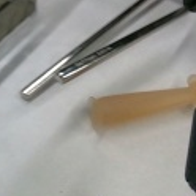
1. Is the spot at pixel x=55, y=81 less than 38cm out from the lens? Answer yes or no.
yes
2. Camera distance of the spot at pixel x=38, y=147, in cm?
The spot at pixel x=38, y=147 sits about 20.4cm away.
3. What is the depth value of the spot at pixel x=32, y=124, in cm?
21.3cm.
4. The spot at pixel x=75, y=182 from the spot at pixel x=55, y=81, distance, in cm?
7.5cm or so.
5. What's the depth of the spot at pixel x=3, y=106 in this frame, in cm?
21.7cm from the camera.
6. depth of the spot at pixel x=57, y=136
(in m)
0.211m, roughly.
